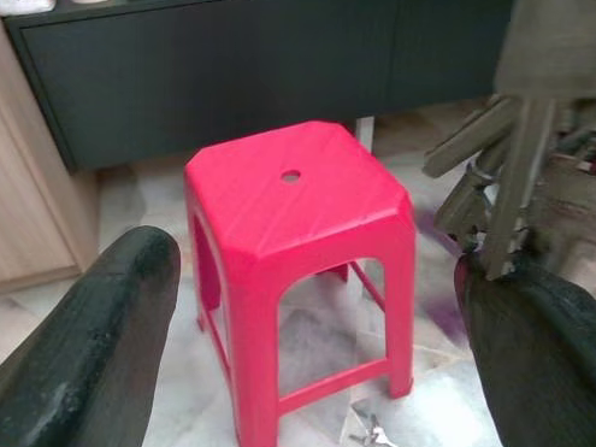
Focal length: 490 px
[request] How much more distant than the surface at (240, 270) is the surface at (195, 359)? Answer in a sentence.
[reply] The surface at (195, 359) sits 38.0 cm further back.
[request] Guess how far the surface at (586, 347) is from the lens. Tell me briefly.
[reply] Maybe 6.7 cm.
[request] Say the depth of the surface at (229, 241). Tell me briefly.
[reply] Roughly 60.5 cm.
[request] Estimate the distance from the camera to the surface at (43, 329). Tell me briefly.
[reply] 6.6 cm.
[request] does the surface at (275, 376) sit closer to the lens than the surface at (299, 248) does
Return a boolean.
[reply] false
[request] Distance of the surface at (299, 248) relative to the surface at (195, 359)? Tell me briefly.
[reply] Roughly 49.5 cm in a straight line.
